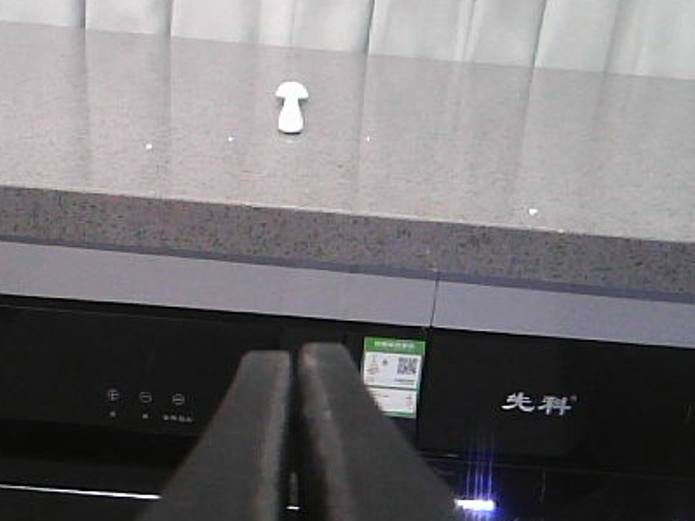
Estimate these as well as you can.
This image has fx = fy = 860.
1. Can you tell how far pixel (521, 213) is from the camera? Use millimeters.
604 mm
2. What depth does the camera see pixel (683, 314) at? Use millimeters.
620 mm
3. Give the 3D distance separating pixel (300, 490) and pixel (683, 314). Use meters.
0.556 m
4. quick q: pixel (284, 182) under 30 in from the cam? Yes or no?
yes
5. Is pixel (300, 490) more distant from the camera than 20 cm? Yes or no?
no
